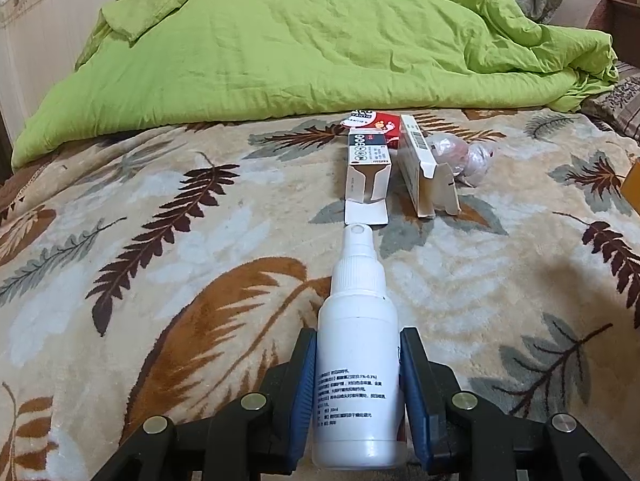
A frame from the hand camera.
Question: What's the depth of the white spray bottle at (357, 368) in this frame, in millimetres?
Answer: 96 millimetres

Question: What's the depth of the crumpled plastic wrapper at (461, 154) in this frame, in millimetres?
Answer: 282 millimetres

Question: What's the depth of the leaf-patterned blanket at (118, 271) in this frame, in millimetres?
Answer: 200 millimetres

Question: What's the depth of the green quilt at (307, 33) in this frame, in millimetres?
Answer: 480 millimetres

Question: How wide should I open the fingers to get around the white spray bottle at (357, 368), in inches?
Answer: 1.1 inches

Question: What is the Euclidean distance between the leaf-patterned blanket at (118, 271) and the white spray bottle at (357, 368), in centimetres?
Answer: 20.7 centimetres

